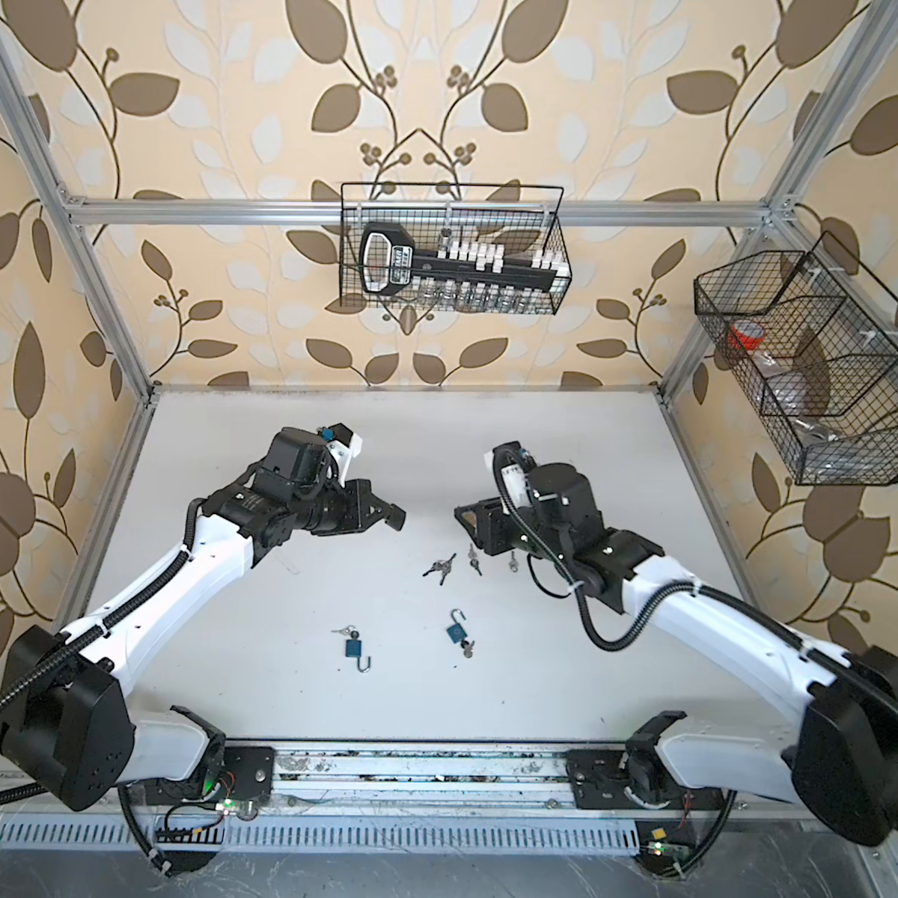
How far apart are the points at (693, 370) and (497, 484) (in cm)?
82.4
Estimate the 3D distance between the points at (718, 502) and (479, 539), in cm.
64.3
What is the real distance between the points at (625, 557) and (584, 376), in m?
0.740
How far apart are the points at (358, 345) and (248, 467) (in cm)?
60.3
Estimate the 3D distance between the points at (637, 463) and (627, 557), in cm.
58.0
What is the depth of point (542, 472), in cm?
66.0
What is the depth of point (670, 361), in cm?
120.1
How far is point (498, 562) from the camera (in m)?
0.963
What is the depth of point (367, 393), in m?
1.234
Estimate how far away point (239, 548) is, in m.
0.546
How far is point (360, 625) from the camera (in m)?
0.892
